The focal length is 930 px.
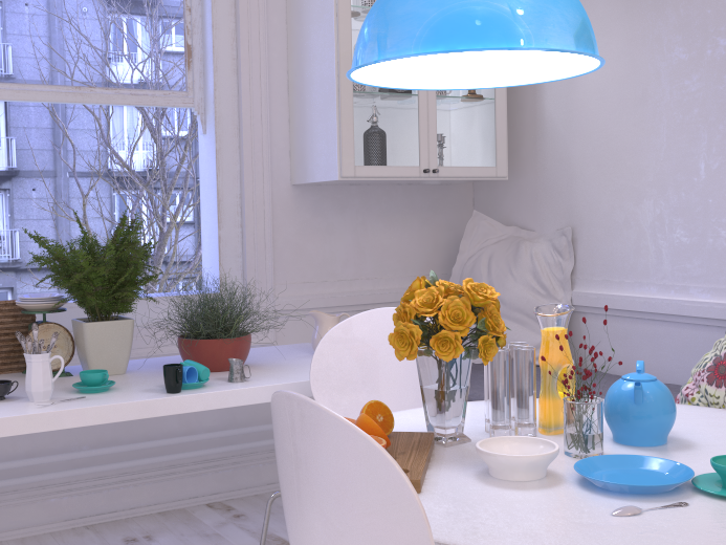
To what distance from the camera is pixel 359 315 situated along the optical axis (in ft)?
8.47

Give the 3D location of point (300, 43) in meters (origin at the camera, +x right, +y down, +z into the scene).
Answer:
(-0.25, -0.91, 3.68)

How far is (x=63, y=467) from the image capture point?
3.37 meters

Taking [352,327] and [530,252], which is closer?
[352,327]

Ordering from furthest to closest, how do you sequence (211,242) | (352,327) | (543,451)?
(211,242)
(352,327)
(543,451)

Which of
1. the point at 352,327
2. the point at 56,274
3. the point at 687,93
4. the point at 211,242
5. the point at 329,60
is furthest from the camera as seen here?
the point at 211,242

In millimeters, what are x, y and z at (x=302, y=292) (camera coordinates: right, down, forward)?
(-252, 85, 3846)

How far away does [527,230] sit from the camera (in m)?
4.01

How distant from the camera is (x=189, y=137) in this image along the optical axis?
473 cm

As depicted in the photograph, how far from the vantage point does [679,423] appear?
2.05 meters

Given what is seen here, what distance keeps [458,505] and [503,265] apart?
8.17 ft

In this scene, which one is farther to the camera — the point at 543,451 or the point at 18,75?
the point at 18,75

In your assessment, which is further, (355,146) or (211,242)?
(211,242)

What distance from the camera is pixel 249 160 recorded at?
146 inches

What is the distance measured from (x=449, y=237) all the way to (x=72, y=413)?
2.26 metres

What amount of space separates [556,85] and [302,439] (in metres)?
2.81

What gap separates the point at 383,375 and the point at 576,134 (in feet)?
5.35

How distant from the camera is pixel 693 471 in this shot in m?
1.60

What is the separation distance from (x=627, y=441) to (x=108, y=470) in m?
2.14

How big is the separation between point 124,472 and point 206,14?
71.6 inches

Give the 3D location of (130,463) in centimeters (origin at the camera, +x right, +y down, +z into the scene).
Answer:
(-86, 71, 343)

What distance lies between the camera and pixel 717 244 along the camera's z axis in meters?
3.21

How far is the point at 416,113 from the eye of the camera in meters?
3.64
